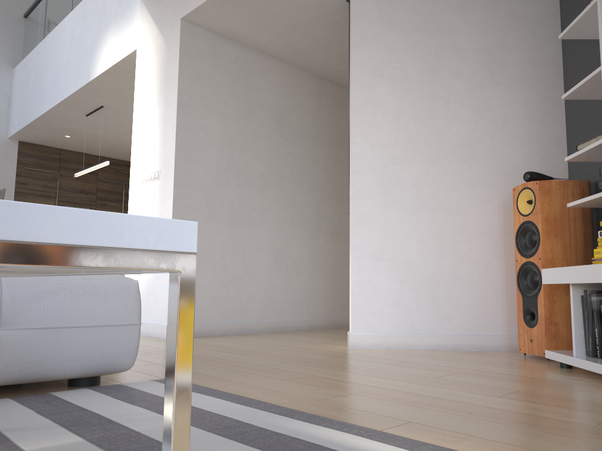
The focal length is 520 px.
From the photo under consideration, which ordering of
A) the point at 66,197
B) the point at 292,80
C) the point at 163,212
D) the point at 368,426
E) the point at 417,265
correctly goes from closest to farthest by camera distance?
the point at 368,426 → the point at 417,265 → the point at 163,212 → the point at 292,80 → the point at 66,197

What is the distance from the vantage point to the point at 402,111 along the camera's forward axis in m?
3.53

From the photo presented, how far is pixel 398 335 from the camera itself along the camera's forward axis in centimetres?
333

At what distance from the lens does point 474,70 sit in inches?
140

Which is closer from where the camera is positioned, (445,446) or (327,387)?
(445,446)

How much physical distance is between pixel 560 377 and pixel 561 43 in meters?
2.37

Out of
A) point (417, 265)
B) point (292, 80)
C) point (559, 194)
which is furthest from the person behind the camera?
point (292, 80)

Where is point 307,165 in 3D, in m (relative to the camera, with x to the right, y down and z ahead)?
(0.06, -0.57, 4.99)

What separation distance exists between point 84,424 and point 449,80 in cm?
308

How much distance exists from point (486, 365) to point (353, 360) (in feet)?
2.23

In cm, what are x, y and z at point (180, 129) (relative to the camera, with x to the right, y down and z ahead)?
(-94, -75, 406)

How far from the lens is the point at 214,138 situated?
168 inches

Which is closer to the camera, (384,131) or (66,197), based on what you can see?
(384,131)

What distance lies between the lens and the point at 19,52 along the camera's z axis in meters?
7.79

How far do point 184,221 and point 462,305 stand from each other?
3.10 metres

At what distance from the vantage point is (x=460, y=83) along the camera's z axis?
3.54 m

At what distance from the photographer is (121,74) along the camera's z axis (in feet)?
17.2

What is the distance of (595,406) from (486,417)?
462 millimetres

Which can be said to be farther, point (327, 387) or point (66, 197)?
point (66, 197)

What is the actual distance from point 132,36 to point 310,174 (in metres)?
2.07

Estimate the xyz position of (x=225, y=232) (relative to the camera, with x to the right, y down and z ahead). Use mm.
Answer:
(-619, 60, 4271)

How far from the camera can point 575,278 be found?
7.89 ft

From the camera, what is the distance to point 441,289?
3.38 metres
